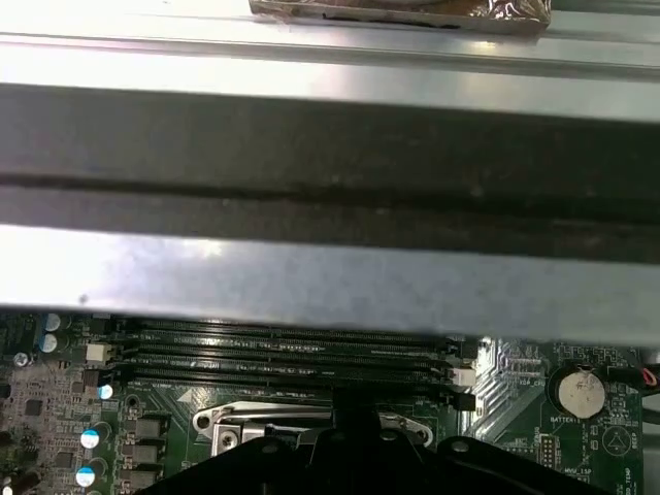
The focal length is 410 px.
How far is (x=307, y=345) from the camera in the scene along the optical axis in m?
0.178

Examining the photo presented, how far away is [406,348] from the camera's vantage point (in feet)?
0.582

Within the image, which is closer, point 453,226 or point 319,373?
point 453,226

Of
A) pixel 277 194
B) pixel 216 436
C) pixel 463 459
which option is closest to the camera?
pixel 277 194

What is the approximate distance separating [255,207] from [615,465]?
21.4cm

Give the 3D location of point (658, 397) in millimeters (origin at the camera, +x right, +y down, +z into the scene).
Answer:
(157, 69, 192)

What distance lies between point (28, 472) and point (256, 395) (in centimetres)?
10.2

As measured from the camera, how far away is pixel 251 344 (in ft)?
0.583

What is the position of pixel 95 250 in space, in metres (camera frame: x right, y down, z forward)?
(-0.019, 0.000, 0.033)

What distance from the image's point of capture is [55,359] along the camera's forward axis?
0.585 feet

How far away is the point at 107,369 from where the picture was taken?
0.166 metres

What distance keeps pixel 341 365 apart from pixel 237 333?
1.86 inches

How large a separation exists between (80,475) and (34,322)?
2.71 inches

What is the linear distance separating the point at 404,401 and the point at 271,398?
0.057 metres

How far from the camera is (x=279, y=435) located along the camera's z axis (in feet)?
0.560

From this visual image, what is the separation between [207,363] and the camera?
177 millimetres

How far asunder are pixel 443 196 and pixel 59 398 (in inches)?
7.98

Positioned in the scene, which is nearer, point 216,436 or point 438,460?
point 438,460

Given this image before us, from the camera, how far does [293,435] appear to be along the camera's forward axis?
0.561ft

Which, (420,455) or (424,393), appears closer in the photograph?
(420,455)

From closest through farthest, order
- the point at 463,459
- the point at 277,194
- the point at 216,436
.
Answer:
the point at 277,194, the point at 463,459, the point at 216,436

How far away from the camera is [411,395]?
0.176m

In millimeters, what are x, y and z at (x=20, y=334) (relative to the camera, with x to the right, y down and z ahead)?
(-136, 37, 179)
